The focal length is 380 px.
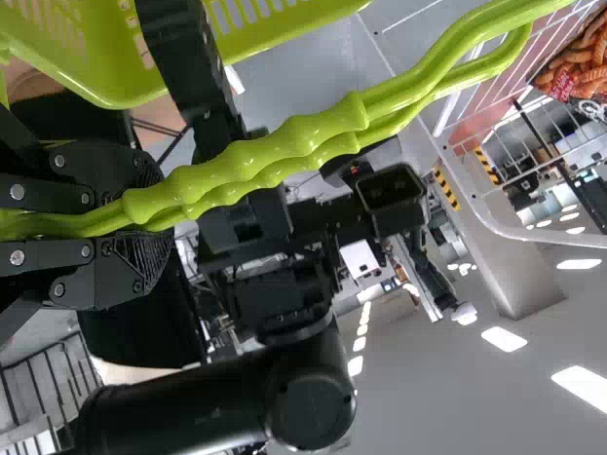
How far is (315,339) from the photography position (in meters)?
0.327

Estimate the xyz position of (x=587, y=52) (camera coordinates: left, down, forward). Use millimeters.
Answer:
(-287, -178, 382)

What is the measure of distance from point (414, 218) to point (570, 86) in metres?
0.298

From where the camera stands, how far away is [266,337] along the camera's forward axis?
327 mm

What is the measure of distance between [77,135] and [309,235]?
1.176m

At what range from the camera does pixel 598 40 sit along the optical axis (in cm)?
36.8

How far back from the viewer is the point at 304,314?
0.330 metres

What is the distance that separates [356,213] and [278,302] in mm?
103

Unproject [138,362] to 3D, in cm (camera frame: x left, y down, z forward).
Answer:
(46.8, 38.6, 108.6)

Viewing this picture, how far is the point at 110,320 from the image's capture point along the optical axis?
3.588 ft

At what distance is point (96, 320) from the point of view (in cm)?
110.3

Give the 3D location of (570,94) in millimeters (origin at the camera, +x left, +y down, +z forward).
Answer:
(-299, -149, 422)

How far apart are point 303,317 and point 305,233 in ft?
0.290

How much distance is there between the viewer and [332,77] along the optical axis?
2139mm

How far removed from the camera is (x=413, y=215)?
273 mm

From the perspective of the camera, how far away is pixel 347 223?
28.2 cm

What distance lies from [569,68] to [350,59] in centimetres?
179.6
